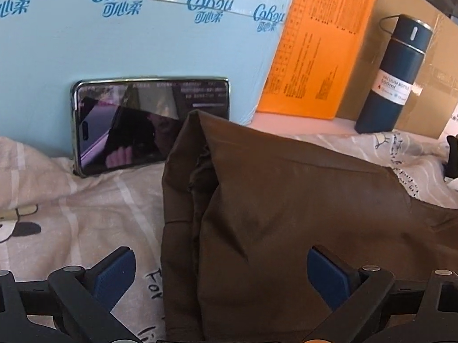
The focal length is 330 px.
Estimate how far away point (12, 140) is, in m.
0.191
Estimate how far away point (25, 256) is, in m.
0.149
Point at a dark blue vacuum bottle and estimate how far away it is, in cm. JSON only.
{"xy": [393, 75], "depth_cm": 43.7}
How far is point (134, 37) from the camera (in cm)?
21.7
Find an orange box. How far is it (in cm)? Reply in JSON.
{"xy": [323, 44], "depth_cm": 41.8}
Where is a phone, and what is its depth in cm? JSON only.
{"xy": [150, 128], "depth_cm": 25.4}
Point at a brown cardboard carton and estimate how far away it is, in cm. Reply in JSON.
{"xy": [438, 66], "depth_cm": 53.9}
